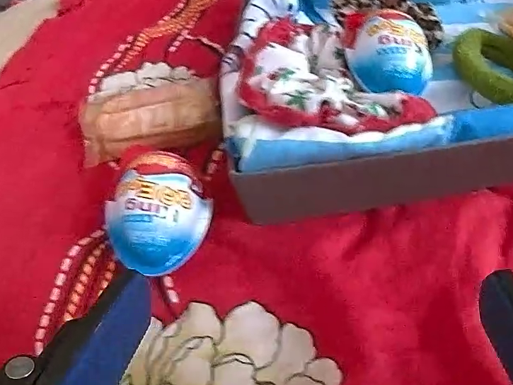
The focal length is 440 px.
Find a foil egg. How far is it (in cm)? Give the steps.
Pixel: (390, 53)
Edges: (343, 49), (430, 54)
Size in pixels = √((430 - 343)² + (54 - 49)²) = 87 px
Actual size ≈ 5.1 cm
Distance = focal length × actual size / size in pixels = 440 × 5.1 / 87 = 25.8 cm
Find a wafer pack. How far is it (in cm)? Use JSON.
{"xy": [148, 116], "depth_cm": 25.7}
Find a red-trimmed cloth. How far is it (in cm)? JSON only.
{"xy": [304, 78], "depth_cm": 21.3}
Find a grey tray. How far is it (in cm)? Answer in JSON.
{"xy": [467, 163], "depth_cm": 21.1}
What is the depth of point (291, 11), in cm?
34.6
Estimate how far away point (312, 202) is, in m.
0.218
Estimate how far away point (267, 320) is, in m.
0.189
